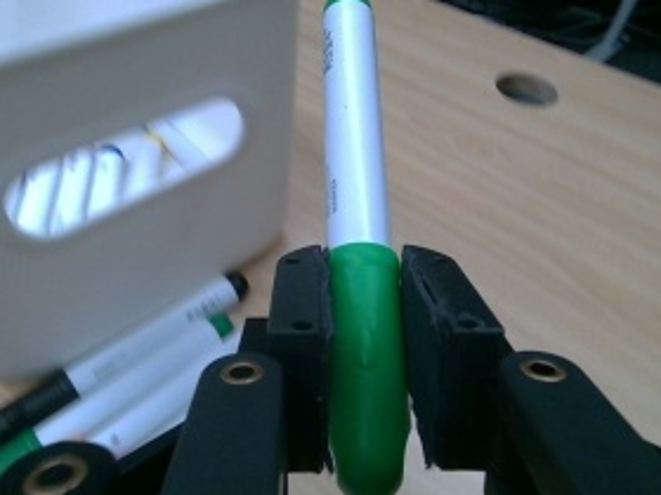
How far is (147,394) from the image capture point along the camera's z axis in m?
0.21

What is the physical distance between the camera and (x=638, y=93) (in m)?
0.41

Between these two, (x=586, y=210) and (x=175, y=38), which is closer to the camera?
(x=175, y=38)

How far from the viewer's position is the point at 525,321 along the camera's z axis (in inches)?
10.28

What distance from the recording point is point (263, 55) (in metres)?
0.18

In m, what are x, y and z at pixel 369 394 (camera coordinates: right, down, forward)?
(0.006, 0.025, 0.086)

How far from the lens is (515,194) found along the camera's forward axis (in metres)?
0.32

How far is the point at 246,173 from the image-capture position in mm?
212

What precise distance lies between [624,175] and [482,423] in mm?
328

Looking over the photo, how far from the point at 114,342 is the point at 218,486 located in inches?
7.42

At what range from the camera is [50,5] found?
338 millimetres

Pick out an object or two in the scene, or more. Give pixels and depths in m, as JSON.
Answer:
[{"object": "green marker", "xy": [357, 182], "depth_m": 0.123}, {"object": "table", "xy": [648, 241], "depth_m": 0.305}, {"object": "loose markers", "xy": [105, 359], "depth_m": 0.214}, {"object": "white bin", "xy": [57, 147], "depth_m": 0.145}]

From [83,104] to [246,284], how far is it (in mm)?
127

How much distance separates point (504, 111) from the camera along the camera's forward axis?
1.257ft

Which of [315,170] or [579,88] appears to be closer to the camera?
[315,170]

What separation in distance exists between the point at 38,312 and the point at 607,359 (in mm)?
251

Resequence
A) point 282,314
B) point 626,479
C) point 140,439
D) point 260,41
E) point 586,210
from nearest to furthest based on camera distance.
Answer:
point 626,479 → point 282,314 → point 260,41 → point 140,439 → point 586,210

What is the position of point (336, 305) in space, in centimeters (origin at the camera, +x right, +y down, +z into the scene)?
(0.1, 1.1, 9.9)
